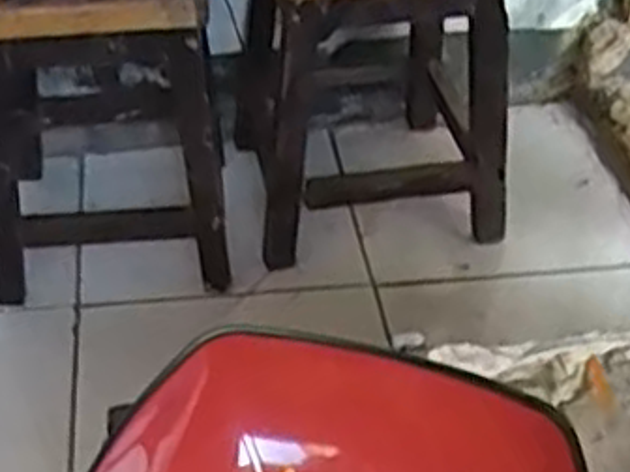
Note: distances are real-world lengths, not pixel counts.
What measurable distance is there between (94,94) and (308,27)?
524 millimetres

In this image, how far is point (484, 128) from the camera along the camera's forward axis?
1509mm

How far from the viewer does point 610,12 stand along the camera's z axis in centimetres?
179.2

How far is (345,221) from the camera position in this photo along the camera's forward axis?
5.046 ft

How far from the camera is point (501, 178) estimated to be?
1541mm

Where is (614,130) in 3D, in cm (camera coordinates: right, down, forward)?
(47.2, -17.3, 183.2)

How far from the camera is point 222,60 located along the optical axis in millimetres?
1715

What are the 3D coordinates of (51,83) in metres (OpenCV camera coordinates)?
(-0.417, -0.243, 1.685)

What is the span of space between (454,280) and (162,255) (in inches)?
16.57

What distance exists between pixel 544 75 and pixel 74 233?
0.860 meters

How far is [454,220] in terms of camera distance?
1557 mm

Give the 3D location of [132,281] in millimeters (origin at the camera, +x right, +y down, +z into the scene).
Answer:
(-253, 64, 1494)

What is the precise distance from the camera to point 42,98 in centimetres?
169.1

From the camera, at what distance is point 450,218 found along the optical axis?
156.1cm

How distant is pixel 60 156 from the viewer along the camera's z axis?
1777mm
